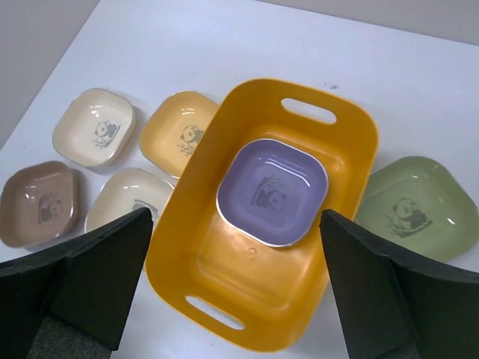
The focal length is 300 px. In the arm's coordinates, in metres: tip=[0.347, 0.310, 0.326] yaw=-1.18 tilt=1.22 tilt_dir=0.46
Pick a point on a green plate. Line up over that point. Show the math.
Green plate: pixel (412, 208)
Spot straight below the gripper: (283, 258)
Error right in the image ~ 0.189 m
Error up in the image ~ 0.067 m
Image right, in the arm's axes = (cos(yaw), sin(yaw)) = (cos(-1.18), sin(-1.18)) = (0.381, -0.925)
Image up, in the arm's axes = (-sin(yaw), cos(yaw)) = (0.925, 0.381)
Move = error right * image right + error up * image up = 0.189 * (0.381, -0.925) + 0.067 * (0.925, 0.381) = (0.134, -0.149) m
Goal = tip + move = (0.347, 0.310) + (0.134, -0.149) = (0.481, 0.161) m
Length of the move = sqrt(0.134**2 + (-0.149)**2) = 0.200 m
Lined up before the move (within 0.02 m)? 0.200 >= 0.02, so no
